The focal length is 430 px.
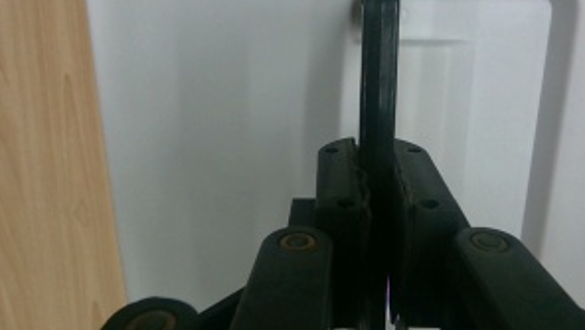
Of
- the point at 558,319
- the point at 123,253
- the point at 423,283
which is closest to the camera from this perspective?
the point at 558,319

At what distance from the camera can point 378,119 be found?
9.1cm

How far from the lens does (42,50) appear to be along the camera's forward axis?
0.313 meters

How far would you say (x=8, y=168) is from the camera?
34.1 centimetres

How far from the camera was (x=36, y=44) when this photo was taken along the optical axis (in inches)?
12.30

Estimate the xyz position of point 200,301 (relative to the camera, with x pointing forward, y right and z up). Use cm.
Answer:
(33.2, -6.9, -10.3)

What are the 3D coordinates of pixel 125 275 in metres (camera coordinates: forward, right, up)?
(0.342, -0.128, -0.085)

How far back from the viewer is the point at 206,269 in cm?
32.4

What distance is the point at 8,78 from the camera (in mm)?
323

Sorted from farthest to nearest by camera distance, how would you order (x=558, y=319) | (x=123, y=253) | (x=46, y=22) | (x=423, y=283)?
(x=123, y=253), (x=46, y=22), (x=423, y=283), (x=558, y=319)

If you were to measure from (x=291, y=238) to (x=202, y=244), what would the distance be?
0.835 feet

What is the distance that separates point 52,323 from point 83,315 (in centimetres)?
3.1

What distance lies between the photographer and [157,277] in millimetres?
335

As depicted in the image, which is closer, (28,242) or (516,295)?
(516,295)

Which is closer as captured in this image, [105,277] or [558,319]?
[558,319]

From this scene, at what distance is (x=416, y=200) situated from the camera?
7.9 cm

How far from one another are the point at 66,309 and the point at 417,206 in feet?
1.210

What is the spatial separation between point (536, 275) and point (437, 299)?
0.066 ft

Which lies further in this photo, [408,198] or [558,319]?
[408,198]

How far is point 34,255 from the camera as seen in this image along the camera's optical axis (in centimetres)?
35.6

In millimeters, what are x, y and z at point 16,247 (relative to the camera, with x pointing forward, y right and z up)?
(358, -217, -66)

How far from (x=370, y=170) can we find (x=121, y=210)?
27.3cm
